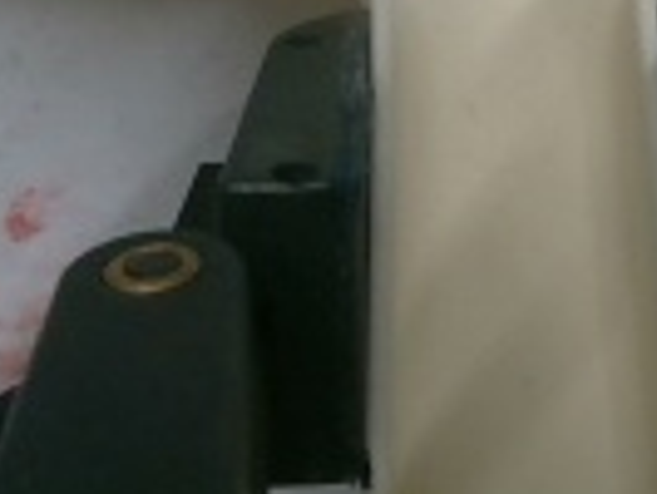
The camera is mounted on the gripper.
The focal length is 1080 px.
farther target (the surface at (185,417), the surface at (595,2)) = surface at (595,2)
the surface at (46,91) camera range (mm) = 131
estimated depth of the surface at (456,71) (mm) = 106
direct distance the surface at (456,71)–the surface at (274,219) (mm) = 37
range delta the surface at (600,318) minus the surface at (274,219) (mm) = 27
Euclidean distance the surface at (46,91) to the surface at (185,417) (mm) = 77
